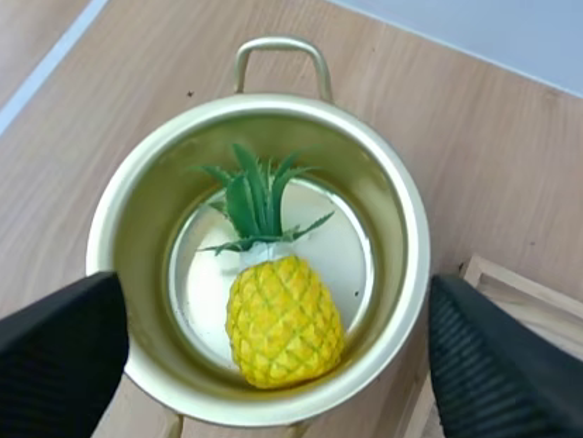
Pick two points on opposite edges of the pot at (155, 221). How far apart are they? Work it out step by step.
Physical size ≈ 16.4 cm
Opposite edges: (136, 381), (385, 142)
Size in the image = sqrt((385 - 136)^2 + (381 - 142)^2) = 345 px
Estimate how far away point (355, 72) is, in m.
0.402
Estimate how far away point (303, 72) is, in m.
0.402
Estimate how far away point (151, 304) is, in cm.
29.0
